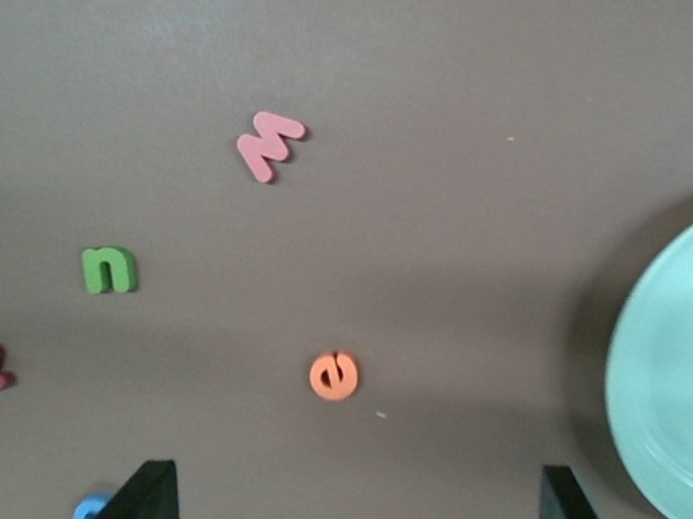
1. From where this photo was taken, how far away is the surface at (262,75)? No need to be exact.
around 0.32 meters
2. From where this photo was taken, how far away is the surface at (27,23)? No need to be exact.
around 0.33 meters
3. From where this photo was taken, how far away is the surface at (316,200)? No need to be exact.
around 0.33 meters
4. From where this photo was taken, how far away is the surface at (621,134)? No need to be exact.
around 0.30 meters
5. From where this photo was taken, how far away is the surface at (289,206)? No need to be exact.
around 0.33 meters
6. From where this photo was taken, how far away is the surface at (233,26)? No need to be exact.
around 0.32 meters
